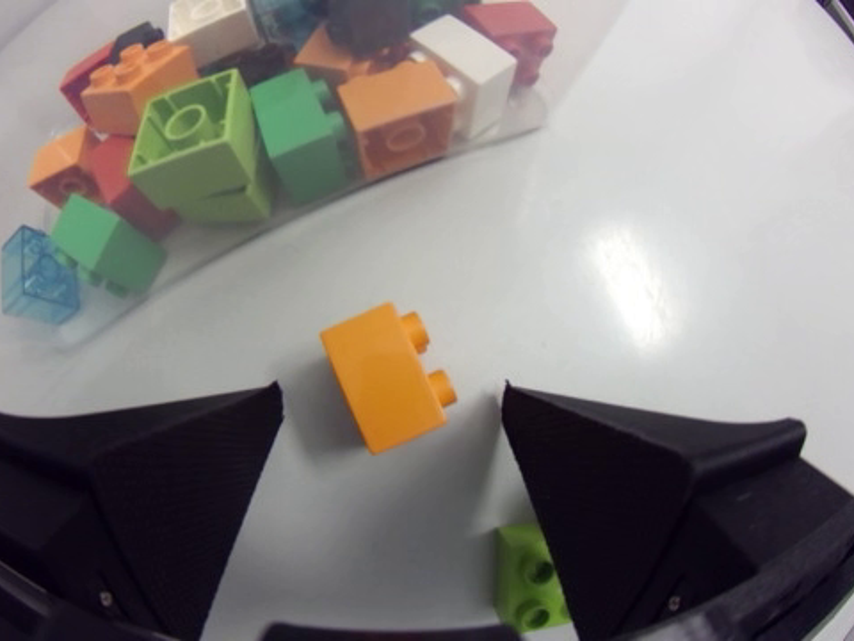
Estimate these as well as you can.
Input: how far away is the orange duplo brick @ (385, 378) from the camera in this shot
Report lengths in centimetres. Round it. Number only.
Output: 9
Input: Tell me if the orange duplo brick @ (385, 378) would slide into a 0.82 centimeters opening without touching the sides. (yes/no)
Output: no
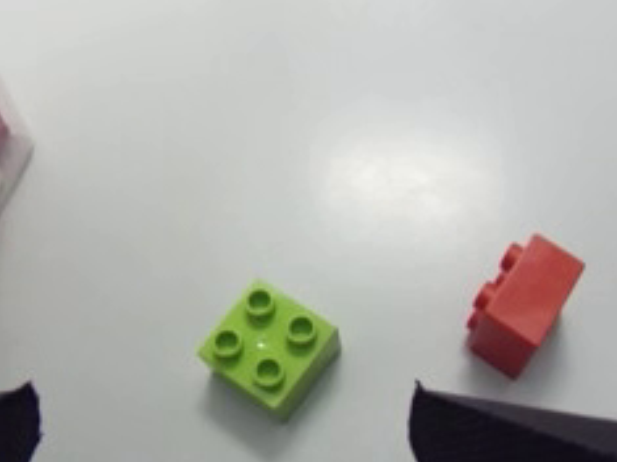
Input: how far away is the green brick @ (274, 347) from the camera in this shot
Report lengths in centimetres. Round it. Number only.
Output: 18
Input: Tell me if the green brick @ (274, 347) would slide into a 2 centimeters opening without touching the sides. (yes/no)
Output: no
